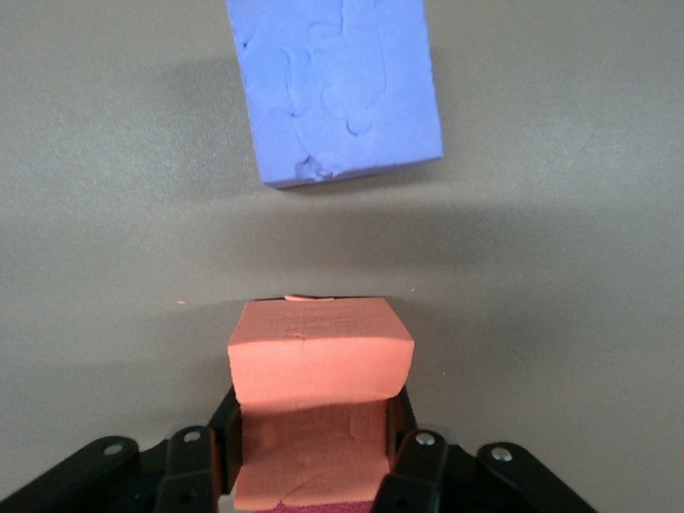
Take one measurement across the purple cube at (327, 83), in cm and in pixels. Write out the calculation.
Physical size ≈ 6.1 cm
Edges: (245, 95), (431, 68)
Size in the image = √((431 − 245)² + (95 − 68)²) = 188 px
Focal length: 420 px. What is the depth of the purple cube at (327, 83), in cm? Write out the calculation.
Distance from the camera = focal length × physical size / size in the image = 420 × 6.1 / 188 = 13.6 cm
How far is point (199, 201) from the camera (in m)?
0.188
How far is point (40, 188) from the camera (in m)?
0.181
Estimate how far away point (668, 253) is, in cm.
21.4
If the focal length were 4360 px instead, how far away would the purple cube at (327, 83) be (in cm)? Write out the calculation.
Distance from the camera = focal length × physical size / size in the image = 4360 × 6.1 / 188 = 141.5 cm
